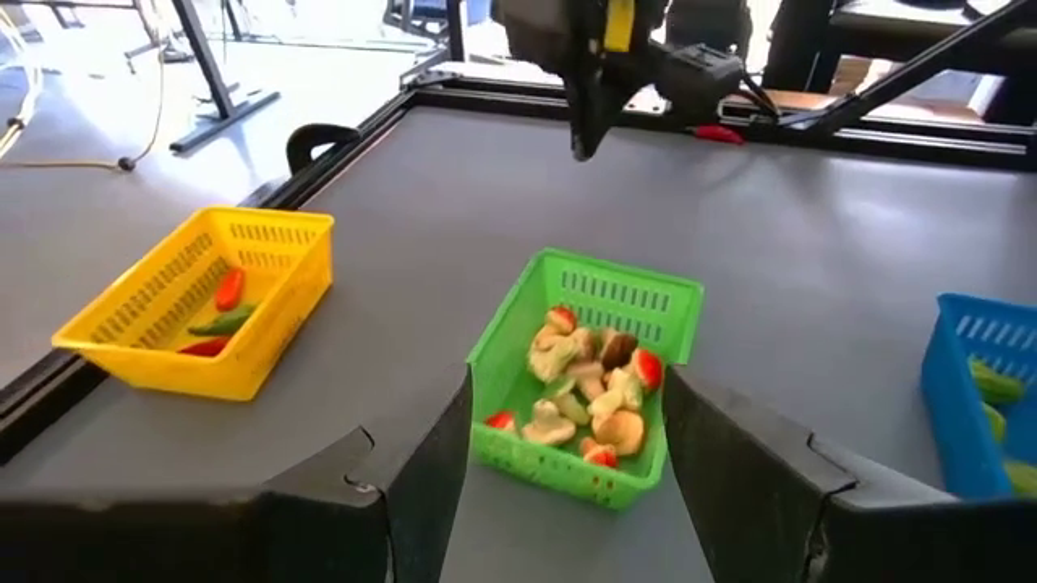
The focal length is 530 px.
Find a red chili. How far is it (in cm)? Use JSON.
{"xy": [232, 285], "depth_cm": 41.7}
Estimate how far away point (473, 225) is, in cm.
49.0
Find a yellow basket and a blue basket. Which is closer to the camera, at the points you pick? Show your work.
Yellow basket: pixel (232, 234), depth ~ 42.3 cm
Blue basket: pixel (984, 329), depth ~ 32.5 cm
Comparison: 32.5 < 42.3
Closer: blue basket
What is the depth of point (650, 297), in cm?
34.9
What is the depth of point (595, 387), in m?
0.32
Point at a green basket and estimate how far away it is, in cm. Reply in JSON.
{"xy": [635, 300], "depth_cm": 35.3}
